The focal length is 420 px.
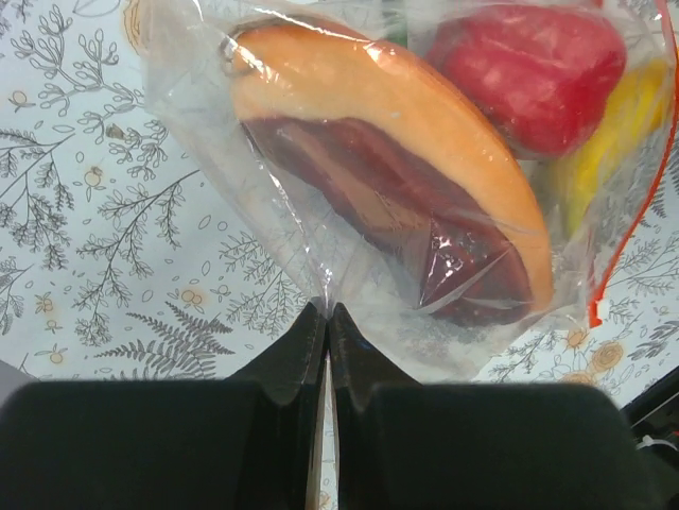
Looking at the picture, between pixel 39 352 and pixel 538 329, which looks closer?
pixel 39 352

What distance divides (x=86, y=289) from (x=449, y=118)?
0.25m

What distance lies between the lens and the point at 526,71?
18.3cm

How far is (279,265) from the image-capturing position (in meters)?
0.28

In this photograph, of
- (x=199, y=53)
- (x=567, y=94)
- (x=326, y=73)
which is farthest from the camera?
(x=199, y=53)

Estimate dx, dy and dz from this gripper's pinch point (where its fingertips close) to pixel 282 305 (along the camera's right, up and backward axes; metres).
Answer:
(-0.033, -0.015, -0.146)

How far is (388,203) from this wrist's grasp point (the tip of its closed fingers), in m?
0.07

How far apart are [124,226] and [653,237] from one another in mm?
375

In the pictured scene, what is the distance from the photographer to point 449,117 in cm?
16.1

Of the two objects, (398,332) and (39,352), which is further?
(39,352)

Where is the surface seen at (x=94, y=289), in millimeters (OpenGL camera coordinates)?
(-158, -20, -276)

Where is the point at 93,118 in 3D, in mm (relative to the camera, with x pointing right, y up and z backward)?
(-137, 81, -238)

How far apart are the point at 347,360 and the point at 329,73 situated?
115mm

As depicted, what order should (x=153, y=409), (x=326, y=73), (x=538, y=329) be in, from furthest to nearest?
(x=538, y=329) > (x=326, y=73) > (x=153, y=409)

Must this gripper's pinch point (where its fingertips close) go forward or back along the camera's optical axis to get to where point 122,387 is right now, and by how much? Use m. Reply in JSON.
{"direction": "back", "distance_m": 0.117}

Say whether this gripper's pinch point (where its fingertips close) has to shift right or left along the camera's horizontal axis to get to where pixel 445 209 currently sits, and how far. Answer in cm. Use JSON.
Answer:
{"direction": "right", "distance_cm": 5.3}

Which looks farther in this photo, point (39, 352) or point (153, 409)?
point (39, 352)

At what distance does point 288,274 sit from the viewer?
0.29 metres

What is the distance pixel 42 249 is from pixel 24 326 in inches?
2.39

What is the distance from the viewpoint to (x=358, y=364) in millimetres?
86

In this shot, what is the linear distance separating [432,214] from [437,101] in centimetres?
5.3

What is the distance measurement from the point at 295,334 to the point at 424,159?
0.10 metres

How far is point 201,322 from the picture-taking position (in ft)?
0.96

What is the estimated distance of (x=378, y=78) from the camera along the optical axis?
0.16m

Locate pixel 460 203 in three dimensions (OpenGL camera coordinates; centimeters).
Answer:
(5.8, 2.5, -18.5)

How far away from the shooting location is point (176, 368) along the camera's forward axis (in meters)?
0.30

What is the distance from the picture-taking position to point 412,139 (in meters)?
0.17
